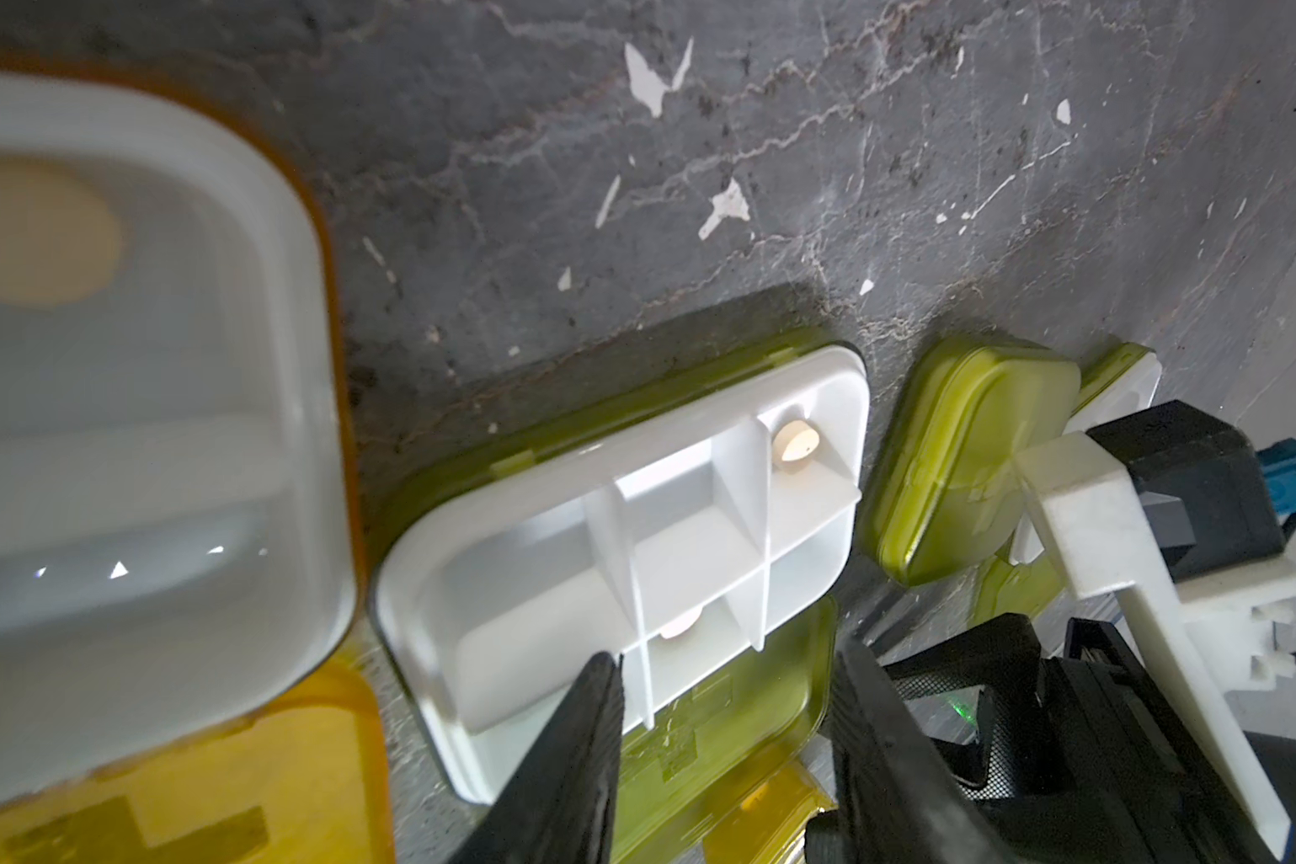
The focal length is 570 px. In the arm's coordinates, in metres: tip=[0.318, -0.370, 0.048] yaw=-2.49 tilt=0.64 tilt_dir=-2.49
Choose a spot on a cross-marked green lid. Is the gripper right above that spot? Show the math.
Cross-marked green lid: at (988, 402)
Where the gripper would land: (630, 559)
Error right in the image ≈ 0.095 m
Error up in the image ≈ 0.011 m
Image right, in the arm's axes = (cos(yaw), sin(yaw)) = (cos(-2.49), sin(-2.49)) = (-0.795, -0.606)
Image up, in the arm's axes = (-sin(yaw), cos(yaw)) = (0.606, -0.795)
Move = error right × image right + error up × image up = 0.095 × (-0.795, -0.606) + 0.011 × (0.606, -0.795) = (-0.069, -0.066) m
Goal = tip + move = (0.318, -0.370) + (-0.069, -0.066) = (0.249, -0.436) m
Length of the move = √((-0.069)² + (-0.066)²) = 0.095 m
Lined up (within 0.02 m)? 0.095 ≥ 0.02, so no
